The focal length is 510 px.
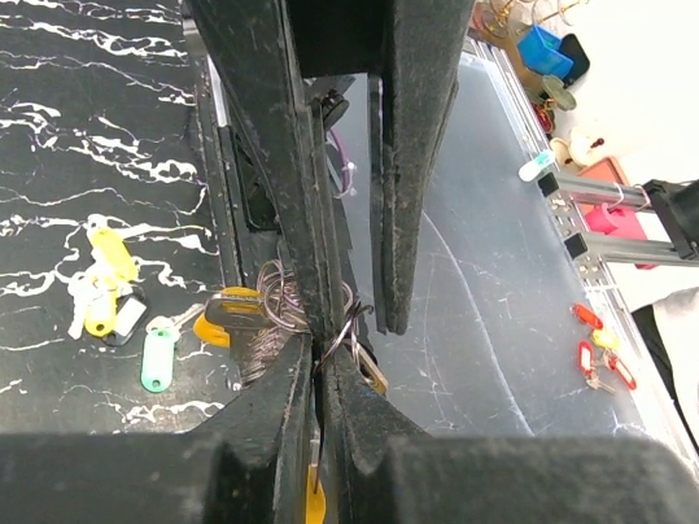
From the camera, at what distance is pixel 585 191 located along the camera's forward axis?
818 millimetres

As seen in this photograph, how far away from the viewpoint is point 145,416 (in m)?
0.355

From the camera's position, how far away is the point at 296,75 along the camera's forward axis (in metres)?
0.098

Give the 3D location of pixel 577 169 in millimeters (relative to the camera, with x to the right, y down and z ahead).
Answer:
(919, -373, 2113)

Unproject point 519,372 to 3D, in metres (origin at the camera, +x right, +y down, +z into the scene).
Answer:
(0.192, 0.126, 0.581)

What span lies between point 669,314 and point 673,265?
161mm

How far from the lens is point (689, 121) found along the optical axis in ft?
6.527

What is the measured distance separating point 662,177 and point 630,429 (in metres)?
1.721

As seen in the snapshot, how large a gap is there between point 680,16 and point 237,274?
2.302 meters

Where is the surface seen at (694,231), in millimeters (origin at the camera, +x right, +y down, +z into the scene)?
(582, -51, 887)

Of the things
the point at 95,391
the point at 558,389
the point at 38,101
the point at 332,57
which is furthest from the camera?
the point at 558,389

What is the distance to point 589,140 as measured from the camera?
7.050 ft

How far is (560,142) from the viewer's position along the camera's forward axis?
2.204m

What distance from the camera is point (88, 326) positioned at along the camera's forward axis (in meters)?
0.363

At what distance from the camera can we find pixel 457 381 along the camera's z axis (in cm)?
52.6

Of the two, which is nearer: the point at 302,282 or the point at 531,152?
the point at 302,282

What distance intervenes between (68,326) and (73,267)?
48 millimetres

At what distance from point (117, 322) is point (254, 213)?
6.68 inches

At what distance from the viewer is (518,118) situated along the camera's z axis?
34.21 inches

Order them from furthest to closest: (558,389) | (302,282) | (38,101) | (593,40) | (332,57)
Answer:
(593,40) > (558,389) > (38,101) > (332,57) > (302,282)

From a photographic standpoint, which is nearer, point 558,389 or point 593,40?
point 558,389

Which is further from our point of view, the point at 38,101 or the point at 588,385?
the point at 588,385

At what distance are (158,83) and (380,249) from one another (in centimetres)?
48.4
